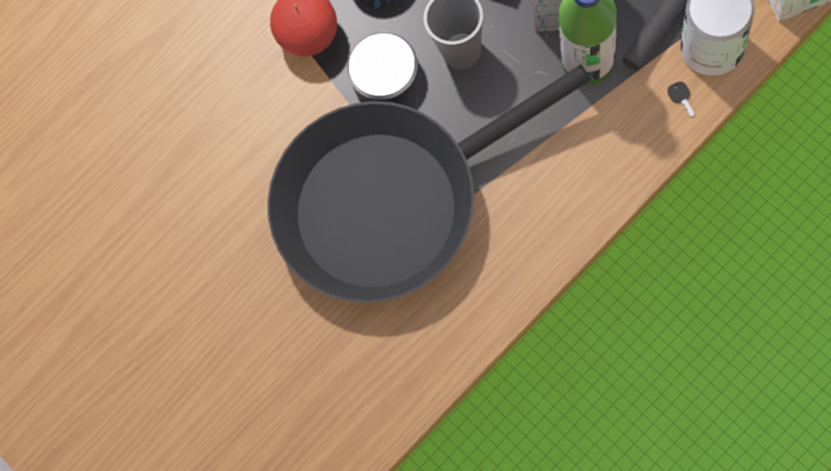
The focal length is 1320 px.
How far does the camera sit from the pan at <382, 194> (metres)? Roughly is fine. It's about 1.6 meters away.
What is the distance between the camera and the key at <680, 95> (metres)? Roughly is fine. 1.5 meters or so.
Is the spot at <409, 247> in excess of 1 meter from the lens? yes
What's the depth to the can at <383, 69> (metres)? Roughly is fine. About 1.6 meters from the camera.
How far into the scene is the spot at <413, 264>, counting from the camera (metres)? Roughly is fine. The spot at <413, 264> sits about 1.5 meters away.
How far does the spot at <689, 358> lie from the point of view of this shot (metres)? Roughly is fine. Estimated at 2.2 meters.
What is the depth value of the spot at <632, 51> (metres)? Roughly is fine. The spot at <632, 51> sits about 1.5 meters away.
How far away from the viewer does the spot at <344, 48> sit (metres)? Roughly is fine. Approximately 1.6 meters.
